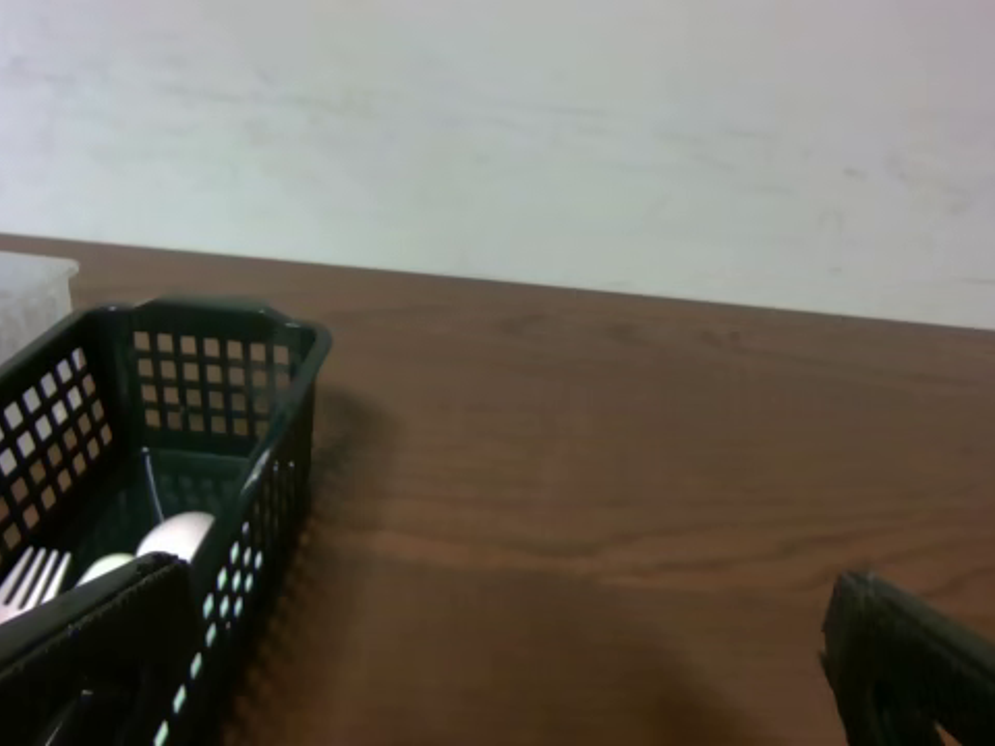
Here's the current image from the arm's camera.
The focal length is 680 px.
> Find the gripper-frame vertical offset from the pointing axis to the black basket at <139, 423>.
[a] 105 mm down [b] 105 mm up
[a]
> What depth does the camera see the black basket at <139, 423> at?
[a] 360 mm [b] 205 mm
[a]
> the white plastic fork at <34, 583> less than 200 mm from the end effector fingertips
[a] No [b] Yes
[a]
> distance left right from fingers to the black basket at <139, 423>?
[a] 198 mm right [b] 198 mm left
[b]
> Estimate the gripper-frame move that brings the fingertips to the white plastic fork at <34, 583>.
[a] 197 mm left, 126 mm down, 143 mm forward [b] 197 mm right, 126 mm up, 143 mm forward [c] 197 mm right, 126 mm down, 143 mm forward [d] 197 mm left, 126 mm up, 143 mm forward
[a]
